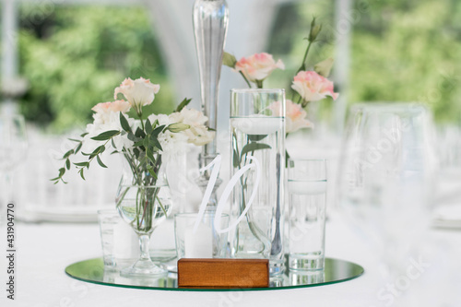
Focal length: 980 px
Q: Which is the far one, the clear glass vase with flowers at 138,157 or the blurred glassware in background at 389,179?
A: Between the blurred glassware in background at 389,179 and the clear glass vase with flowers at 138,157, the one that lies farther from the camera is the clear glass vase with flowers.
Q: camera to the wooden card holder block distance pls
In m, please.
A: The photo places the wooden card holder block at a depth of 1.090 m.
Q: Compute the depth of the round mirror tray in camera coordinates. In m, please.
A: The distance between the camera and the round mirror tray comes out to 1.133 m.
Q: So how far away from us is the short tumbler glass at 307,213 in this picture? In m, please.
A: The distance between the lens and the short tumbler glass at 307,213 is 1.190 m.
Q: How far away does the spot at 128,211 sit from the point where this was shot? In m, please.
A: The photo places the spot at 128,211 at a depth of 1.163 m.
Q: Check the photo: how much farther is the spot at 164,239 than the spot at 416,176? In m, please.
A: The difference in camera distance, the spot at 164,239 minus the spot at 416,176, is 0.352 m.
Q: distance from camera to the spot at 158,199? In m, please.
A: The distance from the camera to the spot at 158,199 is 1.161 m.
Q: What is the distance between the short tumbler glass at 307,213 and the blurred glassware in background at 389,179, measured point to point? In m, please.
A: distance from the short tumbler glass at 307,213 to the blurred glassware in background at 389,179 is roughly 0.332 m
